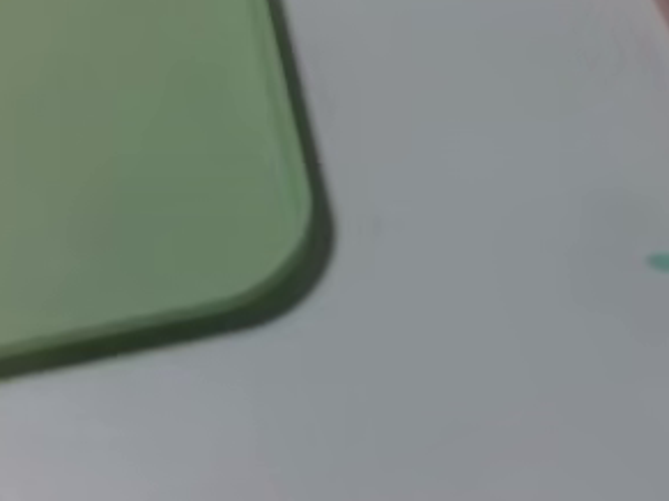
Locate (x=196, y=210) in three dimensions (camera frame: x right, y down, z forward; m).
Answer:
(-0.039, -0.012, 0.403)

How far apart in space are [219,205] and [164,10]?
0.249 feet

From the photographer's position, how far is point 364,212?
0.400 meters

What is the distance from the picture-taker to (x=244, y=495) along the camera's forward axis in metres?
0.361

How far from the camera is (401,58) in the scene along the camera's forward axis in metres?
0.426

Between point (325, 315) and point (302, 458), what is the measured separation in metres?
0.041

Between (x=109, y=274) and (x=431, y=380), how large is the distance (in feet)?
0.313

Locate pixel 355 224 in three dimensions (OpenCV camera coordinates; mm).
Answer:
(6, -8, 398)

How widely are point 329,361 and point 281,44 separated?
0.109m

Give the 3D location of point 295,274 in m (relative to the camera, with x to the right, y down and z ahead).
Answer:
(-0.011, 0.007, 0.390)

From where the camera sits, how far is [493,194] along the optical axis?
15.70 inches

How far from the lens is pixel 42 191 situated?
1.345 ft

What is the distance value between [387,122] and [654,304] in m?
0.096

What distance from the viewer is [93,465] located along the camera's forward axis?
369 millimetres

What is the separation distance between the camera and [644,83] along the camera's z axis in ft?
1.357

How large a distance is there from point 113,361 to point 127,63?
100mm

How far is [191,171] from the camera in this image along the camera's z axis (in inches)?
16.12

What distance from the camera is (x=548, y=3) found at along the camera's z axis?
432mm
